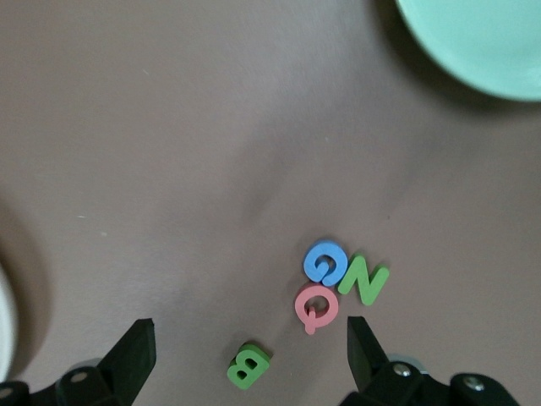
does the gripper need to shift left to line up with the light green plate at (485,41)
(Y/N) N.
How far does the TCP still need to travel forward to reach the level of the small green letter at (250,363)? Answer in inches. 3.1
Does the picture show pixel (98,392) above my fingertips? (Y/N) N.
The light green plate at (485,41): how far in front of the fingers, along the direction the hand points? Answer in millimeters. 70
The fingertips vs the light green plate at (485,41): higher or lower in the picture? Lower.
